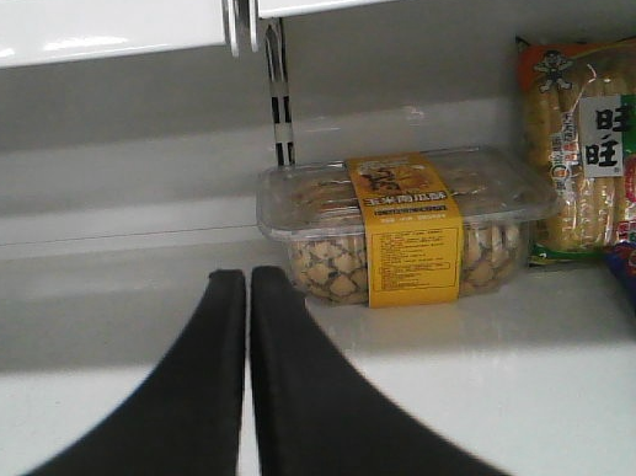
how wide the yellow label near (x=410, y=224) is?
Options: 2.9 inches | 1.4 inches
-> 2.9 inches
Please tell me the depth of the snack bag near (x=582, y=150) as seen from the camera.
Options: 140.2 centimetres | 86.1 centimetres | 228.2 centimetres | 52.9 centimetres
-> 52.9 centimetres
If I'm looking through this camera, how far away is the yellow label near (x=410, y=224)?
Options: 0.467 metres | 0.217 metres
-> 0.467 metres
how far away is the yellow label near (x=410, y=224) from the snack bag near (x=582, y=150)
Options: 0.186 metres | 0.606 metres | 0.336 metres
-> 0.186 metres
